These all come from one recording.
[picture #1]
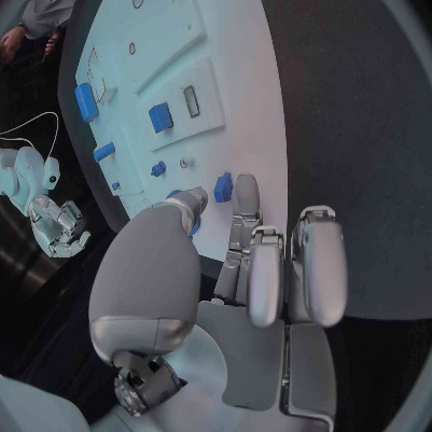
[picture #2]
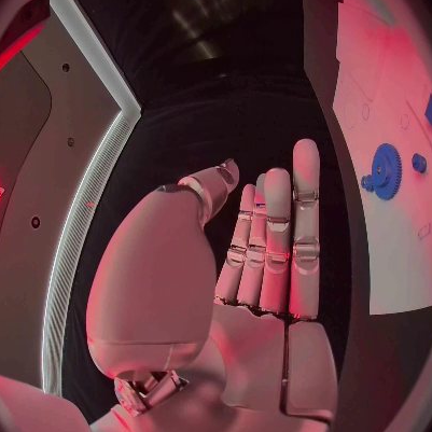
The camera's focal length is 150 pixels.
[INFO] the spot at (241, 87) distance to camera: 39.9 inches
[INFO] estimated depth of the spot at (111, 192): 46.0 inches
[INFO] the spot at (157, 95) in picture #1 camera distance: 5.2 inches
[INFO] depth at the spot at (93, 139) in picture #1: 11.2 inches
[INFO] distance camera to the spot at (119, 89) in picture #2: 54.1 inches
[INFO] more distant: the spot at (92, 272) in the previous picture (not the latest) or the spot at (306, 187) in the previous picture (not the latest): the spot at (92, 272) in the previous picture (not the latest)
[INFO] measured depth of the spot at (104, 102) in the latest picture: 50.4 inches
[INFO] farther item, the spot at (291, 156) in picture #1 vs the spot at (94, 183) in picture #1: the spot at (94, 183) in picture #1
